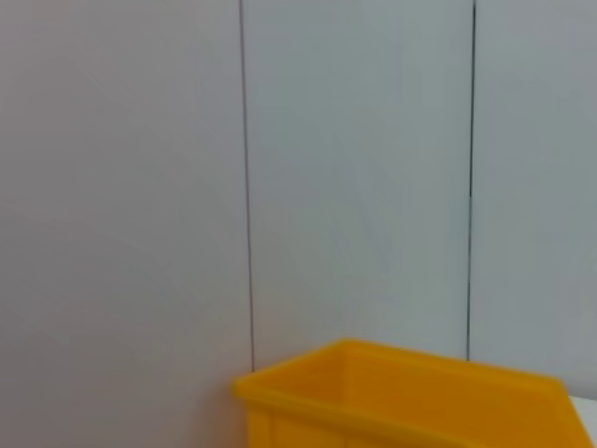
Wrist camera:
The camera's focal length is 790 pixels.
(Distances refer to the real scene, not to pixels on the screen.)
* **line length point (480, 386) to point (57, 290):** 30.3 centimetres
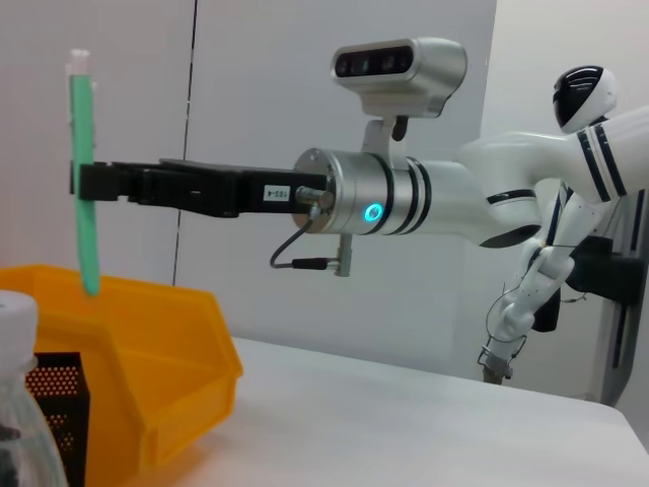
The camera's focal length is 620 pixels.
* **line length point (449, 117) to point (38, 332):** 57.0 centimetres
